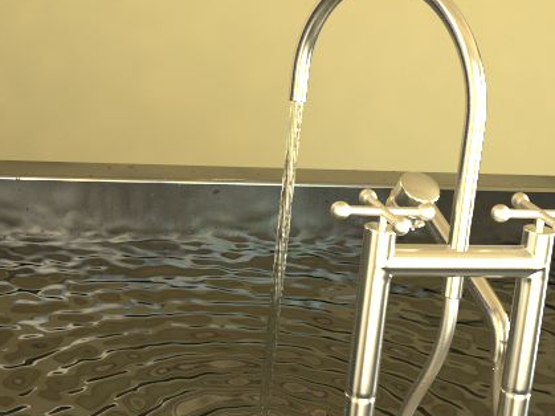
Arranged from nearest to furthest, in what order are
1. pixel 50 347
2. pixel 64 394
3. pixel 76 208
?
1. pixel 64 394
2. pixel 50 347
3. pixel 76 208

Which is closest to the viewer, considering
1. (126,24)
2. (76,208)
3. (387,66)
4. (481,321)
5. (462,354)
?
(462,354)

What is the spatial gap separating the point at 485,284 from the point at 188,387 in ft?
1.53

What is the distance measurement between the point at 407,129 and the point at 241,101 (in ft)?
2.32

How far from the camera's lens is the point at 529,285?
3.77 feet

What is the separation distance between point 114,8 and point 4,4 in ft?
1.31

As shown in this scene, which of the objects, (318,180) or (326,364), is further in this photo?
(318,180)

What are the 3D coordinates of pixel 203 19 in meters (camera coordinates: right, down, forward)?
(-0.28, -0.71, 4.38)

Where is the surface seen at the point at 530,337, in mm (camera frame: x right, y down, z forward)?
(244, 123, 1162)

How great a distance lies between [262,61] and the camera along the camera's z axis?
450cm

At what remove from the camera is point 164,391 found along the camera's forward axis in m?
1.50

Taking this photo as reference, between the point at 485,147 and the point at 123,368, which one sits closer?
the point at 123,368

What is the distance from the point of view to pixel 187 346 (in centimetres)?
163

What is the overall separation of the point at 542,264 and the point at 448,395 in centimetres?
49

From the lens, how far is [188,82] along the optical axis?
4.44 m

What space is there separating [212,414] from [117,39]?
9.96ft

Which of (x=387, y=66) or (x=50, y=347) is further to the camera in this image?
(x=387, y=66)

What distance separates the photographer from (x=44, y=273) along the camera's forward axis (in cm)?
184

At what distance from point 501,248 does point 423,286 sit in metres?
0.85

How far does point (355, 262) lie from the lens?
2056mm

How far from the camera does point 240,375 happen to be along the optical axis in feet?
5.13

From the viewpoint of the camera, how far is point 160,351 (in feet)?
5.29

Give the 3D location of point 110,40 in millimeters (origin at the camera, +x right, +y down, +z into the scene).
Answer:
(-620, -620, 4310)
